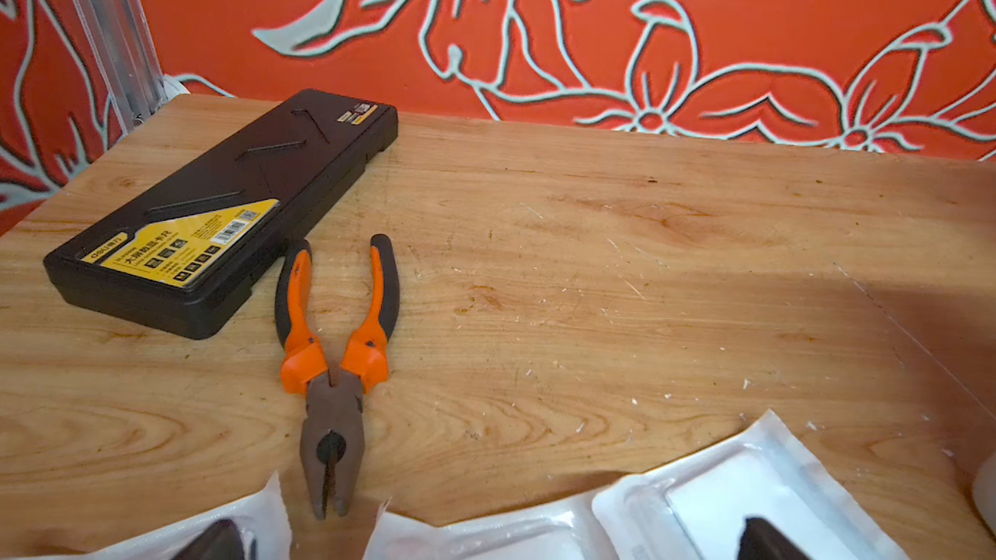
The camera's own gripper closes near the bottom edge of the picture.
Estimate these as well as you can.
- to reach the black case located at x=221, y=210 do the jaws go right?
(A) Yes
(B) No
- B
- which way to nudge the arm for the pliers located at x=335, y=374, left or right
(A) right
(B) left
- B
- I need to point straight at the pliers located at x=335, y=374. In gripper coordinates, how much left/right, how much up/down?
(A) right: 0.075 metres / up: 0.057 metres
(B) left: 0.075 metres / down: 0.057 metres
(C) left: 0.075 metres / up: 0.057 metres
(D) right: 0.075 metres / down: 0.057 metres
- B
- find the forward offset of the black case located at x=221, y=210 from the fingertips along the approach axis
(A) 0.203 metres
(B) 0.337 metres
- A
